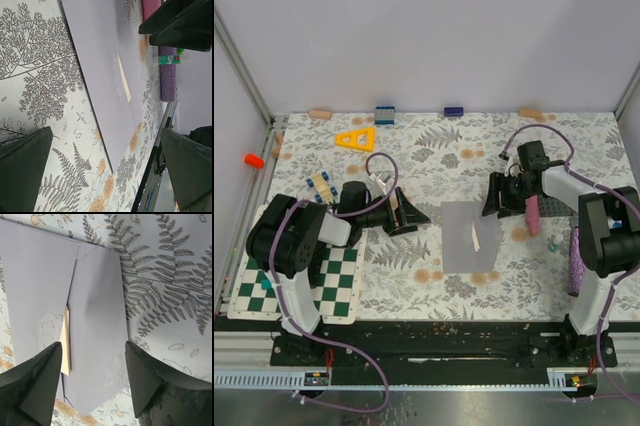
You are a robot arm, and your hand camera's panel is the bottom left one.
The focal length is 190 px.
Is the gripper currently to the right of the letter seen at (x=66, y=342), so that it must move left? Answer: Yes
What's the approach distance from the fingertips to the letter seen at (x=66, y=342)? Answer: Measured along the approach axis, the fingertips are short of the letter seen at (x=66, y=342) by 1.4 inches.
